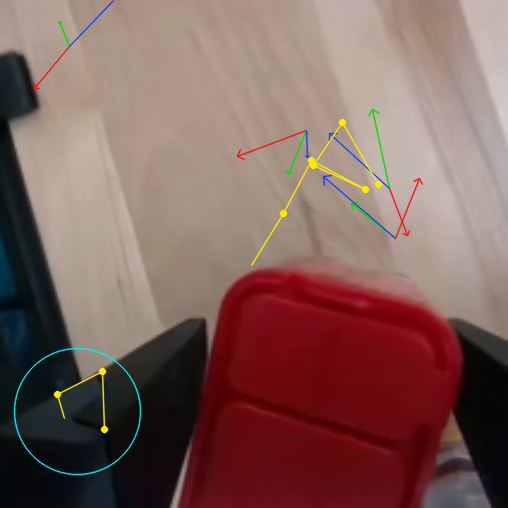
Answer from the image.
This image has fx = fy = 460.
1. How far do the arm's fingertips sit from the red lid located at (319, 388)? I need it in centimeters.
2.3 cm.
